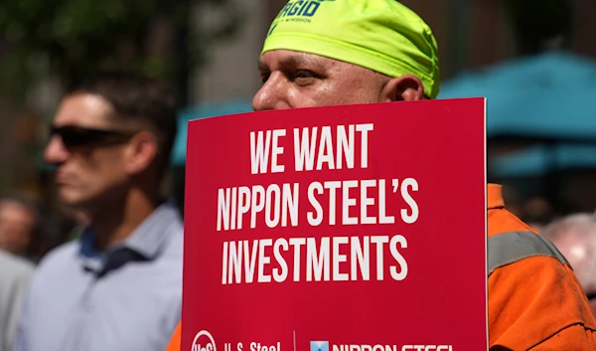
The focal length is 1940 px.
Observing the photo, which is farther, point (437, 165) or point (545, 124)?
point (545, 124)

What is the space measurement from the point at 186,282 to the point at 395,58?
754 mm

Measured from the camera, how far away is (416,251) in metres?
3.62

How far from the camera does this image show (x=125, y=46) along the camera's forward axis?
2407 cm

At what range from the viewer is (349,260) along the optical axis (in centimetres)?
370

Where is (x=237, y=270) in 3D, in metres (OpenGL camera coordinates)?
(-0.12, -0.19, -3.89)

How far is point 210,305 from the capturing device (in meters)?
3.94

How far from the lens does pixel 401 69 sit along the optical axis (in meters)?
4.44

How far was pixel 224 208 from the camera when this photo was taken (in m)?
4.00

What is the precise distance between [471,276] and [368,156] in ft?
1.20

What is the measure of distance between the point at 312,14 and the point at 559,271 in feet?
3.37

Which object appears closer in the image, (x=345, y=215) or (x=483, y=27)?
(x=345, y=215)

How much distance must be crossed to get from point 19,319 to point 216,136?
351 centimetres

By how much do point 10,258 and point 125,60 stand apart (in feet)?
48.1

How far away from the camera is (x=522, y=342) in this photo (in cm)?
352

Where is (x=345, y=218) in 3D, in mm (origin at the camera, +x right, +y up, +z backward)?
(91, -83, -3746)

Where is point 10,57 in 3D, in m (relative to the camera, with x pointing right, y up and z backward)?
(-3.79, 1.56, -25.54)

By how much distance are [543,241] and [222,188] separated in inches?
26.7

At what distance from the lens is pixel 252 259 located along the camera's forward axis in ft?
12.7

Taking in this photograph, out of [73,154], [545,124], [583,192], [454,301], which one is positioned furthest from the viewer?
[583,192]

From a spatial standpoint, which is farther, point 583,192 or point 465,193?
point 583,192

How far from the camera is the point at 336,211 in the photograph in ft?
12.3

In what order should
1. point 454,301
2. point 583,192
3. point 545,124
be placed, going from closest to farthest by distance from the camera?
point 454,301 < point 545,124 < point 583,192
